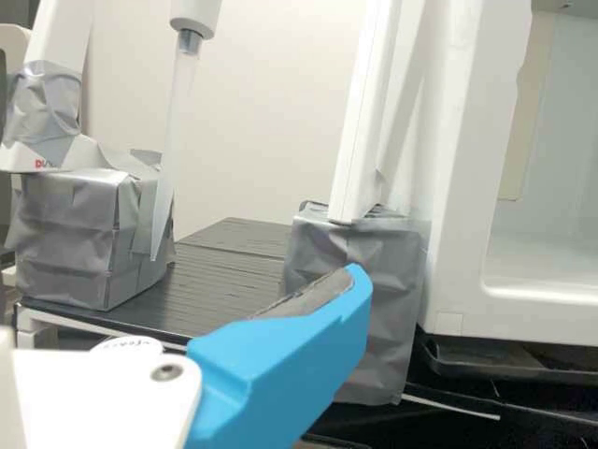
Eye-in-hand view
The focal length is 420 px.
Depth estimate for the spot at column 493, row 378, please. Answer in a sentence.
Seen from the camera, the spot at column 493, row 378 lies at a depth of 29.5 cm.
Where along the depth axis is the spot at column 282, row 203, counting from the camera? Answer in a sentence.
Along the camera's viewing axis, the spot at column 282, row 203 is 100.0 cm out.
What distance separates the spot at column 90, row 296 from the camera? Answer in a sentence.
By my estimate, the spot at column 90, row 296 is 35.7 cm from the camera.
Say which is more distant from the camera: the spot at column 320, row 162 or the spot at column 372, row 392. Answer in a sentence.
Of the spot at column 320, row 162 and the spot at column 372, row 392, the one farther from the camera is the spot at column 320, row 162.
